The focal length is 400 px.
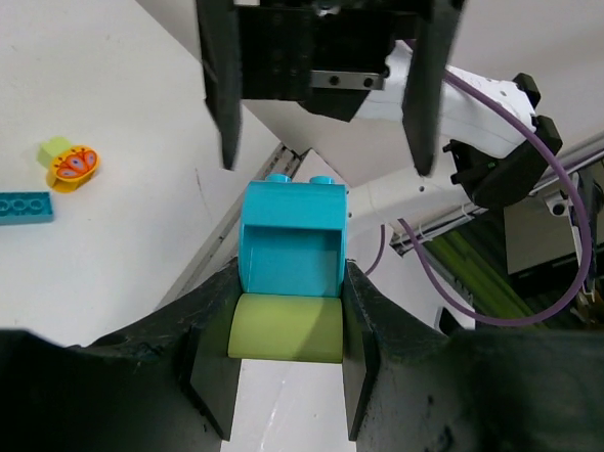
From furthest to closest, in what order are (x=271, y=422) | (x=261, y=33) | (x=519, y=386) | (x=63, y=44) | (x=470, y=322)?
(x=470, y=322) → (x=63, y=44) → (x=271, y=422) → (x=261, y=33) → (x=519, y=386)

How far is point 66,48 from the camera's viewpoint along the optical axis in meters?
0.601

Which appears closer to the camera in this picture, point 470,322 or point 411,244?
point 411,244

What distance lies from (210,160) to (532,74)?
1.771ft

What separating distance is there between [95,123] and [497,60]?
61.9 cm

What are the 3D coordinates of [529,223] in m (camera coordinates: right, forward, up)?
(2.076, 3.605, 0.023)

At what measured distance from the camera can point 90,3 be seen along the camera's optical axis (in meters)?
0.665

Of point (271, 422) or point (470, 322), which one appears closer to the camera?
point (271, 422)

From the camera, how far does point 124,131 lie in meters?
0.605

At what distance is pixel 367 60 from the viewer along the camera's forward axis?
0.775 ft

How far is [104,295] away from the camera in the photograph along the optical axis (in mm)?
492

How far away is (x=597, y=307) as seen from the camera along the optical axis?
401.8cm

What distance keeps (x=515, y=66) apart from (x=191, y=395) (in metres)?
0.707

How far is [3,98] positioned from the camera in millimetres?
513

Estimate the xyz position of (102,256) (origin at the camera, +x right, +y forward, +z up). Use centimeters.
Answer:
(-25.2, 51.0, -3.8)

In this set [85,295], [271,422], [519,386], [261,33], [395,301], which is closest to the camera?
[519,386]

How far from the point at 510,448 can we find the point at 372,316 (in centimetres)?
5.9

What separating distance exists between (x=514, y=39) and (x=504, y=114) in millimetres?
328

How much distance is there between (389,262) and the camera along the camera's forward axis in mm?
888

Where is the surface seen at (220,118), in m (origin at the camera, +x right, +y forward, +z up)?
(-0.035, 0.173, 0.046)

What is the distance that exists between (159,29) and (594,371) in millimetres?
855

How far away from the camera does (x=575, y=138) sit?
66.2 cm

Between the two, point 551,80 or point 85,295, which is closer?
point 85,295
